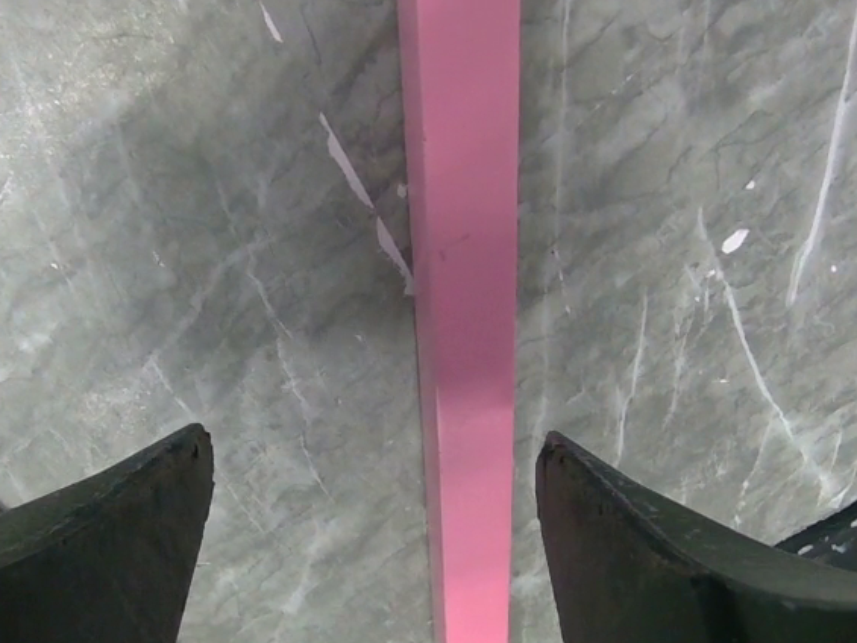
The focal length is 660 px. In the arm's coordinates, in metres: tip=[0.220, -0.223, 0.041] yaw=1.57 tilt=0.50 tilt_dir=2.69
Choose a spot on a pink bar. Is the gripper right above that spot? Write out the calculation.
Pink bar: at (457, 26)
Spot straight below the gripper: (351, 378)
Error right in the image ~ 0.018 m
Error up in the image ~ 0.085 m
Image right, in the arm's axes = (cos(yaw), sin(yaw)) = (cos(1.57), sin(1.57)) = (0.001, 1.000)
Image up, in the arm's axes = (-sin(yaw), cos(yaw)) = (-1.000, 0.001)
Move = error right * image right + error up * image up = 0.018 * (0.001, 1.000) + 0.085 * (-1.000, 0.001) = (-0.085, 0.018) m
New position = tip + move = (0.220, -0.223) + (-0.085, 0.018) = (0.135, -0.205) m
Length of the move = sqrt((-0.085)**2 + 0.018**2) = 0.087 m
Lined up (within 0.02 m)? 0.087 >= 0.02, so no
